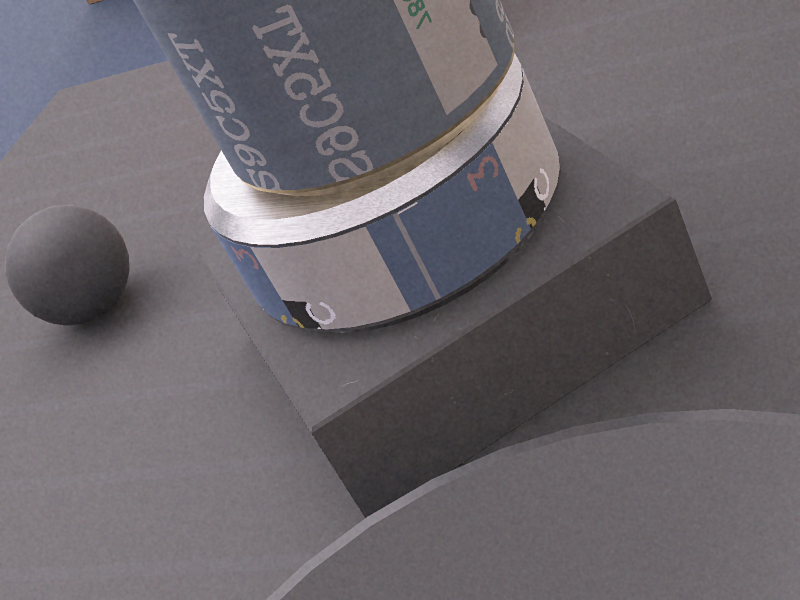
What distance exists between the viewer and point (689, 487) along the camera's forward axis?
252 millimetres

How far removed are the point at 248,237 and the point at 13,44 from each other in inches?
142.56

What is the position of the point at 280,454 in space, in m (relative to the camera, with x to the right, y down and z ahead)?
(-0.031, 0.040, 0.343)

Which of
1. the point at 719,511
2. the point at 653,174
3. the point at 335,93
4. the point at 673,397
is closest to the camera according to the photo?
the point at 719,511

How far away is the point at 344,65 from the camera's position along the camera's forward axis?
0.885ft

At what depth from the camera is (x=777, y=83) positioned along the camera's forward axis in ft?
1.249

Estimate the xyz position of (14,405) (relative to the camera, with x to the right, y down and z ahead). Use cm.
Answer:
(-12.3, 3.4, 41.9)

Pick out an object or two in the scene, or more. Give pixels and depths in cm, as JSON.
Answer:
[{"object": "ball", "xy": [67, 265], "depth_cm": 41.5}]

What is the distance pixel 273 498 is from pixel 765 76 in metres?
0.189

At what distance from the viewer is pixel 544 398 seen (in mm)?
311

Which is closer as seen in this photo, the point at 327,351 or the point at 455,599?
the point at 455,599

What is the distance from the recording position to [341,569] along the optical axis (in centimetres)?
26.7

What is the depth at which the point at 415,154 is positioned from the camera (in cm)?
28.4

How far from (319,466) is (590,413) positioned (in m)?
0.071

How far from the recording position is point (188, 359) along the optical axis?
39.7 centimetres

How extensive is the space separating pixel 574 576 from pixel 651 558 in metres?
0.016

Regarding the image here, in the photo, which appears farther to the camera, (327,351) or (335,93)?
(327,351)

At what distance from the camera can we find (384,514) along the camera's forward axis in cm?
27.2
